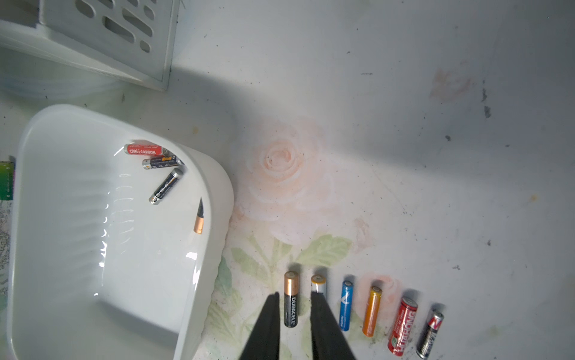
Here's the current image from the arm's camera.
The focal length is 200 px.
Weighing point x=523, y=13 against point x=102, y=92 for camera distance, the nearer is point x=523, y=13.
